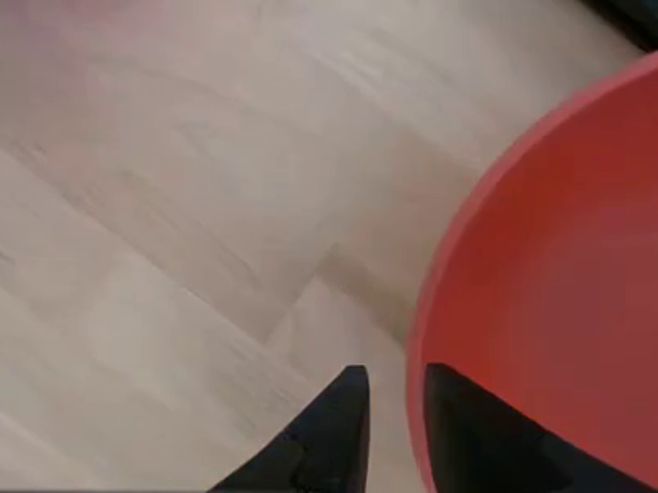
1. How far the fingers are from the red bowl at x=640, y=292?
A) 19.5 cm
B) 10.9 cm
B
